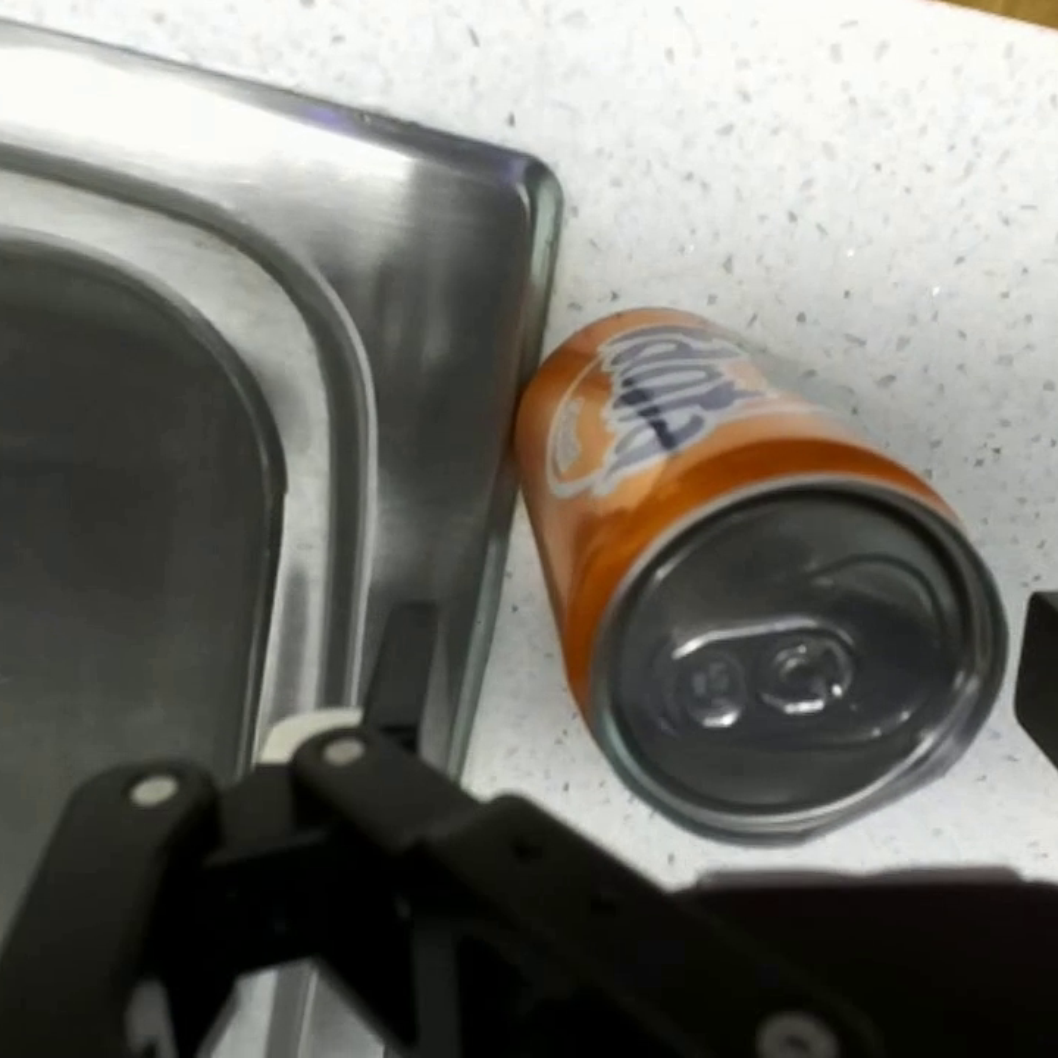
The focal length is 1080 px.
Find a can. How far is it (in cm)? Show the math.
Location: (778, 612)
Endpoints: (563, 651), (915, 475)
Size in the image = √((915 − 563)² + (651 − 475)²) = 394 px
Actual size ≈ 4.9 cm
Depth = focal length × actual size ÷ size in the image = 1080 × 4.9 ÷ 394 = 13.4 cm
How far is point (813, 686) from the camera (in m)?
0.138
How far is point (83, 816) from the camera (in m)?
0.105
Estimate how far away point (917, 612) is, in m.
0.136
